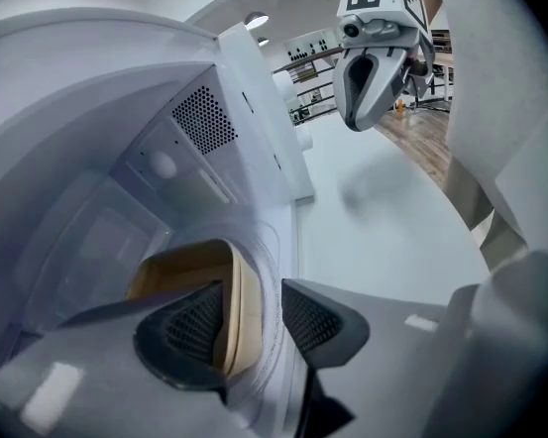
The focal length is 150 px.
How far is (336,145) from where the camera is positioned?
1.036ft

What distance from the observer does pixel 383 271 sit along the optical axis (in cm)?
14.9

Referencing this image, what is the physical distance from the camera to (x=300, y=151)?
182mm

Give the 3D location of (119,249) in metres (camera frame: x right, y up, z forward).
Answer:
(-0.279, -0.062, 0.188)

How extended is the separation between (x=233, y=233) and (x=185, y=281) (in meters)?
0.09

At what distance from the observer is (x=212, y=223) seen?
22.6 cm

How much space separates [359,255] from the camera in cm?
17.2

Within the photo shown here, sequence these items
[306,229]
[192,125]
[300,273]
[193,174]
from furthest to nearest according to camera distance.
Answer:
[306,229], [300,273], [193,174], [192,125]

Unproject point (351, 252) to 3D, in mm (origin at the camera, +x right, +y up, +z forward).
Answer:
(97, -42, 178)

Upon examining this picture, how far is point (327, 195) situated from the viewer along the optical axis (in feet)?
0.80

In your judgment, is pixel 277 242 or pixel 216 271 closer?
pixel 216 271

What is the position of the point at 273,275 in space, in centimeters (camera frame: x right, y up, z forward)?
(0.0, -6.0, 15.2)

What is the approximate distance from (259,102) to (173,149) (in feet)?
0.35

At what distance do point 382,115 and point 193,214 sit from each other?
11.28 inches

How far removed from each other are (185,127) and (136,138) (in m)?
0.08

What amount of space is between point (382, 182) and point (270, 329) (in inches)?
9.99

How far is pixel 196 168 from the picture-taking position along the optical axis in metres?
0.15

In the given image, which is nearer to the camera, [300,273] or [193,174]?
[193,174]

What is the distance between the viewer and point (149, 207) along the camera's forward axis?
223 millimetres

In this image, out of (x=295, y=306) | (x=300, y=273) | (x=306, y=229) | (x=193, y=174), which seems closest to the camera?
(x=295, y=306)

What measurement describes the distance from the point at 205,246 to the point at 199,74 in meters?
0.14

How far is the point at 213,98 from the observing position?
0.10 m
